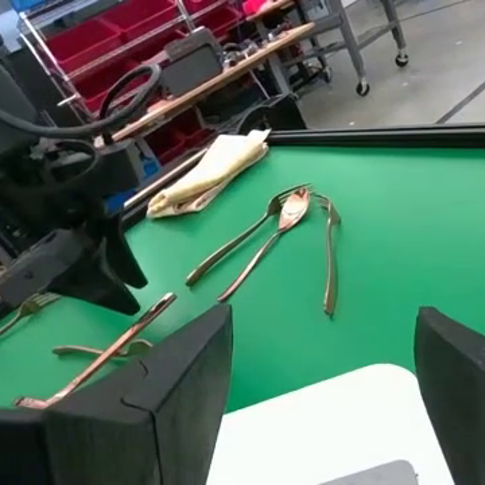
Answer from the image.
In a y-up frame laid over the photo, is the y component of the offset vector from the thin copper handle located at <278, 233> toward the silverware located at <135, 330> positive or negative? Negative
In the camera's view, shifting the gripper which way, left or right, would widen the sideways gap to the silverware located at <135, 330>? Right
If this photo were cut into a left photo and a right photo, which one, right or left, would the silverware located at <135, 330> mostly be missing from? Right
